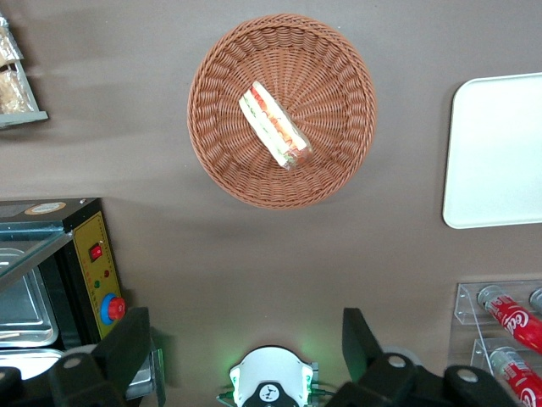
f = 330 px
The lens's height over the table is five hundred eighty-five millimetres.
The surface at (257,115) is seventy millimetres above the table.
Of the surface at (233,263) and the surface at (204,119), the surface at (204,119) is higher.
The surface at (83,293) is one hundred twenty-one millimetres above the table.
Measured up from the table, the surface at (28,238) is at one hundred twenty-five millimetres.
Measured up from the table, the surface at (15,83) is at twenty-nine millimetres.
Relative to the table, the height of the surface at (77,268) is one hundred twenty-one millimetres.
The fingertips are four hundred forty-nine millimetres off the table.
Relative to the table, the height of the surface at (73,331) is one hundred thirty-four millimetres.
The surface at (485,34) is zero millimetres above the table.
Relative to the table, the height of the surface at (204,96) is thirty-nine millimetres.
